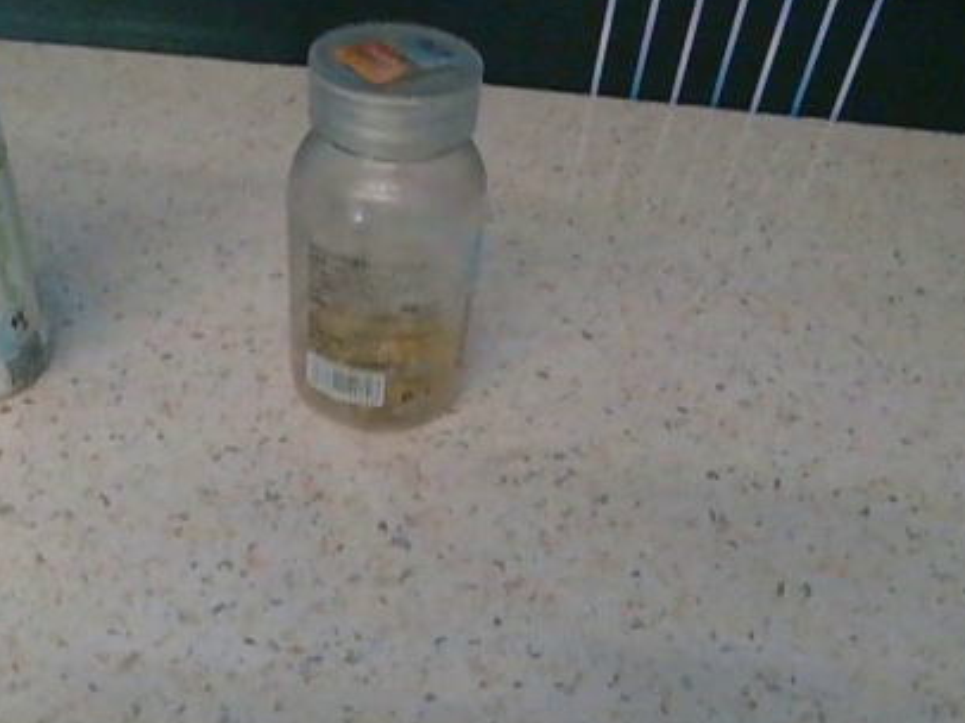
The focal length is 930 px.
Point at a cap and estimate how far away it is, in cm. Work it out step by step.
Location: (395, 89)
Edges: (310, 91), (478, 91)
Size in pixels = 478 - 310 = 168 px
Real size ~ 3.7 cm
Distance from the camera = focal length * real size / size in pixels = 930 * 3.7 / 168 = 20.5 cm
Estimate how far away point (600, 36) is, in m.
0.411
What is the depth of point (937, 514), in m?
0.251
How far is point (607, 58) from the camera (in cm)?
41.8
